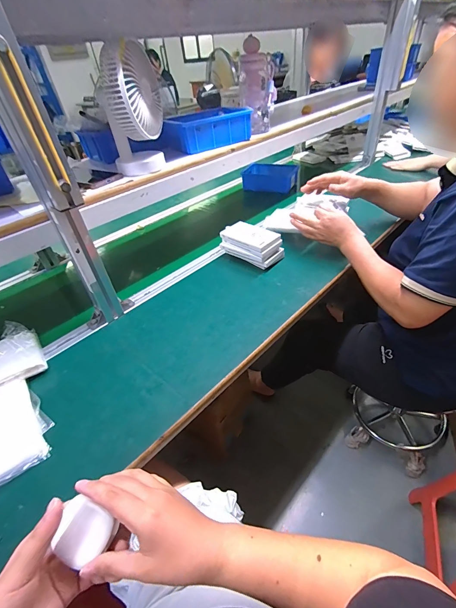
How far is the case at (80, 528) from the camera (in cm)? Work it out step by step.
Opposite edges: (100, 506), (63, 563)
Physical size ≈ 6.6 cm
Size in the image = sqrt((100 - 63)^2 + (563 - 506)^2) = 68 px
Focal length ≈ 300 px
Distance = focal length * physical size / size in the image = 300 * 6.6 / 68 = 29.1 cm
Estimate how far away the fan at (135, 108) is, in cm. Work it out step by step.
Opposite edges: (120, 39), (142, 175)
Physical size ≈ 26.9 cm
Size in the image = sqrt((142 - 120)^2 + (175 - 39)^2) = 138 px
Distance = focal length * physical size / size in the image = 300 * 26.9 / 138 = 58.5 cm
